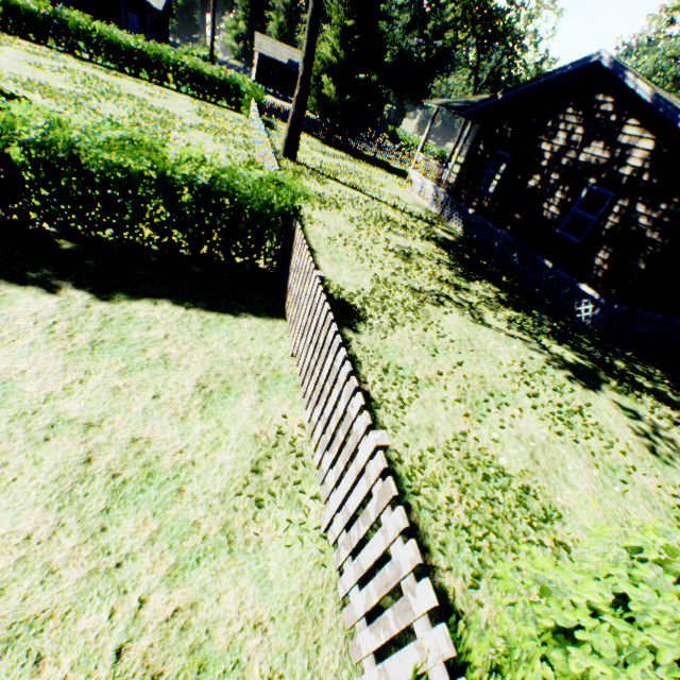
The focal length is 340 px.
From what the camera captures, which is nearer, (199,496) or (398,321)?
(199,496)

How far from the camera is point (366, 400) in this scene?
4859mm

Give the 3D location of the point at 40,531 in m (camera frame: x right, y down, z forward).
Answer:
(-2.26, 1.45, 2.57)

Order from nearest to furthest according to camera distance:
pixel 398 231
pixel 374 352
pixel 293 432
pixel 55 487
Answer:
pixel 55 487 < pixel 293 432 < pixel 374 352 < pixel 398 231

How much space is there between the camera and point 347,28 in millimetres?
23375

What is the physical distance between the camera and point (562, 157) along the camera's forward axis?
11617 mm

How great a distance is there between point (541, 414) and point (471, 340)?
2.06 metres

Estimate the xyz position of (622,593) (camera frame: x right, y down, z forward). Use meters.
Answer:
(1.31, 1.17, 1.58)

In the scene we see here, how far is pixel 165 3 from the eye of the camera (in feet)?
139

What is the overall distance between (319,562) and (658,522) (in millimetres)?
2437

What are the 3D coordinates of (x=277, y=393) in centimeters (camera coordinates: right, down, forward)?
(-81, 70, 442)

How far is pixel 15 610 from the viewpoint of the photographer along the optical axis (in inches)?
87.0

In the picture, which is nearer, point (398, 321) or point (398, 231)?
point (398, 321)

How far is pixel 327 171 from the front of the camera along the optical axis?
17.5 meters

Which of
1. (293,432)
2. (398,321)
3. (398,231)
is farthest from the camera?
(398,231)

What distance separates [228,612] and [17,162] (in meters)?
6.62

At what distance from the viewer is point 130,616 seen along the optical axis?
92.8 inches

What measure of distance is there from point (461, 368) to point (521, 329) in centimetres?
355

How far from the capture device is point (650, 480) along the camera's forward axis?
5484mm

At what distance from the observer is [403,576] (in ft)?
6.48

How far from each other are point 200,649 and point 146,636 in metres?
0.37

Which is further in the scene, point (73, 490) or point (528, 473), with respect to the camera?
point (528, 473)

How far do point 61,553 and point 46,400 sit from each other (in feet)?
5.15
